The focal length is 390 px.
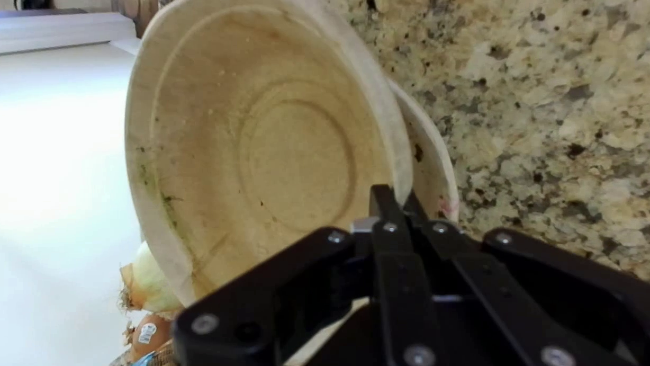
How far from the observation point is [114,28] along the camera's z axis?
5.399 feet

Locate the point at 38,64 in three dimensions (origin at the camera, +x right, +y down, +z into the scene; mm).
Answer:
(-1007, -416, 1364)

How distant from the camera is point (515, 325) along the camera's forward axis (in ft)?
0.253

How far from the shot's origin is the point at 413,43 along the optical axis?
11.07 inches

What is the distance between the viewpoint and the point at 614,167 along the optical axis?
243 mm

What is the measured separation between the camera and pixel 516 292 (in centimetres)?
9.0

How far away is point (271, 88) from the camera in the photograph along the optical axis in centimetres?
22.4

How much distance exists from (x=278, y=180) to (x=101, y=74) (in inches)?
55.32

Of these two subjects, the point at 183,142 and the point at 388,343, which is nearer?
the point at 388,343

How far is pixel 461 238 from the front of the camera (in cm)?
12.4

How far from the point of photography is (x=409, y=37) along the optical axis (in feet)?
0.922

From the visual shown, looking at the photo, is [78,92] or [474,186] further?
[78,92]

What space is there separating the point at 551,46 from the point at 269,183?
0.643 ft

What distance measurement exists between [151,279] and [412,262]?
0.395 meters

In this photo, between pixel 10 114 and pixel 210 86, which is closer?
pixel 210 86

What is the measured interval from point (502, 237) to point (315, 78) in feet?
0.428

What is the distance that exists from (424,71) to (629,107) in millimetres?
126

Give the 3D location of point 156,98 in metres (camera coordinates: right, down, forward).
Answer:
(-0.092, -0.046, 0.212)

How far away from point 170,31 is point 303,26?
65 millimetres

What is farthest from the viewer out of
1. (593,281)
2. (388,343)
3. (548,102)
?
(548,102)

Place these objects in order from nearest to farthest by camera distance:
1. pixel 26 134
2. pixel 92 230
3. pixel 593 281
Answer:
pixel 593 281
pixel 92 230
pixel 26 134

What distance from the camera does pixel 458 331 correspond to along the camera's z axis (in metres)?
0.086

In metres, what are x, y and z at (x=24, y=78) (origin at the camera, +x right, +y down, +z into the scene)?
(-0.977, -0.341, 1.261)
